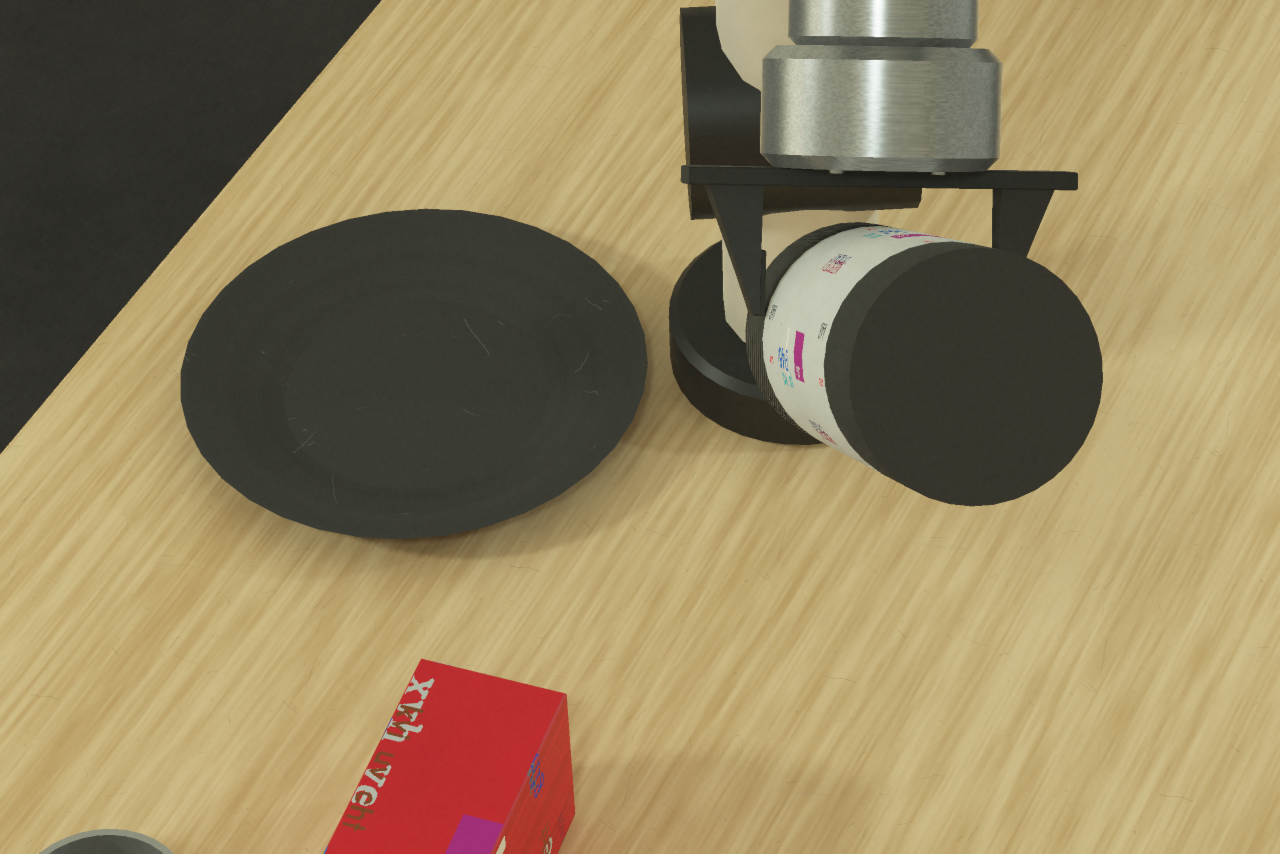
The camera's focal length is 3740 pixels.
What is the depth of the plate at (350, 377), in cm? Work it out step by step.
Actual size ≈ 21.6 cm
Edge pixels: (180, 391), (646, 355)
Apparent size = √((646 - 180)² + (391 - 355)²) = 467 px
Depth = focal length × actual size / apparent size = 3740 × 21.6 / 467 = 173.0 cm
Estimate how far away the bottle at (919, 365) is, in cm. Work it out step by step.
Actual size ≈ 7.3 cm
Edge pixels: (869, 466), (980, 245)
Apparent size = √((980 - 869)² + (466 - 245)²) = 247 px
Depth = focal length × actual size / apparent size = 3740 × 7.3 / 247 = 110.5 cm
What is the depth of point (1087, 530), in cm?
168.0
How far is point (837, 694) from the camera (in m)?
1.617
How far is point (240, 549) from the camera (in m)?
1.688
